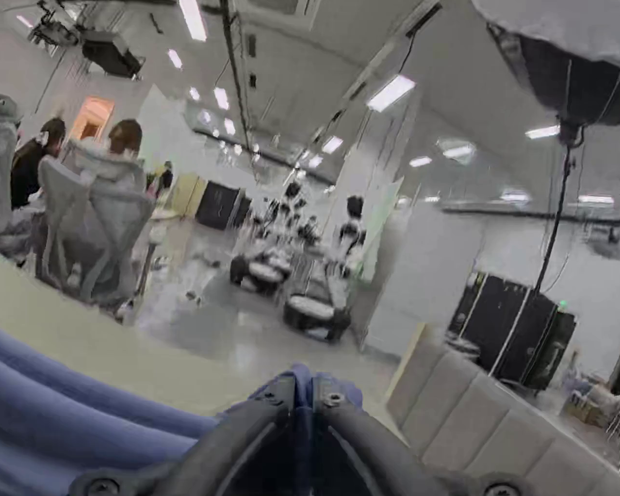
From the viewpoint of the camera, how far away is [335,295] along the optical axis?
9.597 feet

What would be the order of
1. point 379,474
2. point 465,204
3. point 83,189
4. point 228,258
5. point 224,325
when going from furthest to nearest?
point 465,204
point 228,258
point 224,325
point 83,189
point 379,474

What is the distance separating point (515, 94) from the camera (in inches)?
145.67

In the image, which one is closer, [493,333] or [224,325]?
[224,325]

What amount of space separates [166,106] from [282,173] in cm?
376.4

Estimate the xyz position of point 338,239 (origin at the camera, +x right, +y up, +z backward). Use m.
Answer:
(0.289, 0.092, -2.798)

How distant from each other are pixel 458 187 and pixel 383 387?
6793 mm

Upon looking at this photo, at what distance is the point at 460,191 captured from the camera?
713.5cm

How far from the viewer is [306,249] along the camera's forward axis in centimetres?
358.4

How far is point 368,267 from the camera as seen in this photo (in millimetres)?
3430

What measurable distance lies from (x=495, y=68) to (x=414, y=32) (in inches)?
61.15

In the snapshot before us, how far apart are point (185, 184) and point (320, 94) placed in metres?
4.33

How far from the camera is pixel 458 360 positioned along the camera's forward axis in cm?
73.8

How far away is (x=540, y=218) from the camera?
523.0cm

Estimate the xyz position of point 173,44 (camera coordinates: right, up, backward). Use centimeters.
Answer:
(-351.6, 533.0, -536.9)

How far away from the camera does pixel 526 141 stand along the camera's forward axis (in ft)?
15.68

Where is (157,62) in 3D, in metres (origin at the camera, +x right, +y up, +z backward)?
(-3.980, 4.926, -5.511)

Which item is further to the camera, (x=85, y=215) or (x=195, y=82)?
(x=195, y=82)

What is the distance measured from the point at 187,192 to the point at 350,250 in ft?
18.46

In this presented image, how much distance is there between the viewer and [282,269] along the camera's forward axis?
3905 mm

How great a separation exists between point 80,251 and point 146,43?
7.39 meters

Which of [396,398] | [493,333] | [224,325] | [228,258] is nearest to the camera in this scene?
[396,398]

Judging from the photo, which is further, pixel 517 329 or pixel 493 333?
pixel 493 333
